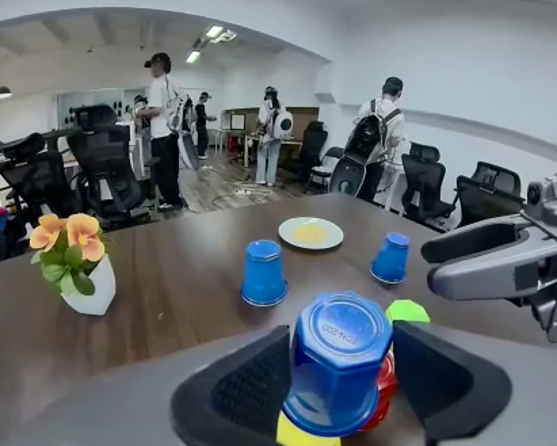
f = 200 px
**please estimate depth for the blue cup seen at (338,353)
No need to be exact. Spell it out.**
nine centimetres

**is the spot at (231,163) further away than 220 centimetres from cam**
yep

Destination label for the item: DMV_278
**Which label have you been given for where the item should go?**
The item should go to the place labelled DMV_278.

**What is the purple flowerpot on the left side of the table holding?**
The flowerpot is white, not purple, and it holds orange flowers with green leaves.

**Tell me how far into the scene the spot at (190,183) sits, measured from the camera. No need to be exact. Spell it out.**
three hundred thirty-two centimetres

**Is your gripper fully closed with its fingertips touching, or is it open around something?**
Open around a blue cup

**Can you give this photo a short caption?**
Robot gripper at work in a busy office

